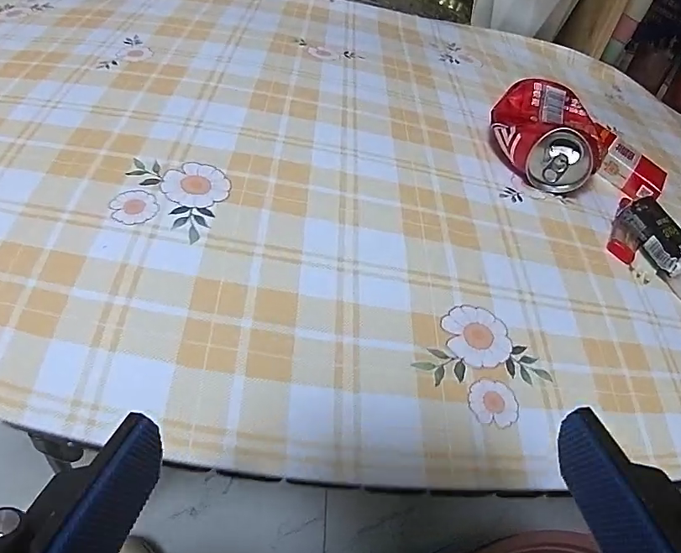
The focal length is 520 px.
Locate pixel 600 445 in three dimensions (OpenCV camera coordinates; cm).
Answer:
(5.1, 3.4, 8.9)

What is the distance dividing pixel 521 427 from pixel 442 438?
4.2cm

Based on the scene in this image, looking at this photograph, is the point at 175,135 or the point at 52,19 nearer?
the point at 175,135

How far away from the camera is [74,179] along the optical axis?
0.849ft

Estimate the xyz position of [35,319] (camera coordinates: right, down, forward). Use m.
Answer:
(-0.133, 0.019, 0.198)

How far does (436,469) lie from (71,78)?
35.0 centimetres

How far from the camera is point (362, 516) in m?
0.651

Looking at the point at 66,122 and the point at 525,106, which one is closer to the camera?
the point at 66,122

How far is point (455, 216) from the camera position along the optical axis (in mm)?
315

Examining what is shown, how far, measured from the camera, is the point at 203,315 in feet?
0.732

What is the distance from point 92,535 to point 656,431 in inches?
10.75

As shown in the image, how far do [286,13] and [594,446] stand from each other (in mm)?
510

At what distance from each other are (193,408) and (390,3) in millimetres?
676

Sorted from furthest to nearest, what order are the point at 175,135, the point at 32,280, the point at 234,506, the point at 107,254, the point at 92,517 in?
the point at 234,506 > the point at 175,135 > the point at 107,254 > the point at 32,280 > the point at 92,517

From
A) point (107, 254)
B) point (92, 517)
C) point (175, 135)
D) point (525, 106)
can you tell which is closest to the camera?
point (92, 517)

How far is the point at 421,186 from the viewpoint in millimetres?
327

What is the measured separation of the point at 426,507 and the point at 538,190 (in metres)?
0.506

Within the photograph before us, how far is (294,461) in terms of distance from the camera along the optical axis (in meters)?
0.188

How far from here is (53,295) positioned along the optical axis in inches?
8.19

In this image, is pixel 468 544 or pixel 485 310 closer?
pixel 485 310

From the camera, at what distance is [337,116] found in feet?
1.188

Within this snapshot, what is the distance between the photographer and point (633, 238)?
0.336m

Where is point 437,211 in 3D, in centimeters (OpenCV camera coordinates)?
(6.0, -4.0, 31.4)
